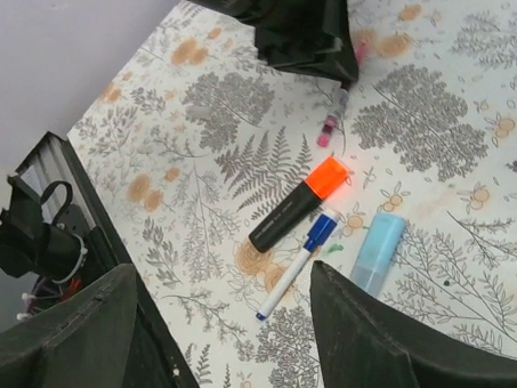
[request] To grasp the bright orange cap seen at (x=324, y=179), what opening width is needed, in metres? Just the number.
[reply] 0.024
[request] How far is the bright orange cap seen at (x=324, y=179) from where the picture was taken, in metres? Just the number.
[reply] 0.389
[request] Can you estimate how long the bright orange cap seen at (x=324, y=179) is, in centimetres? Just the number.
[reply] 3.6
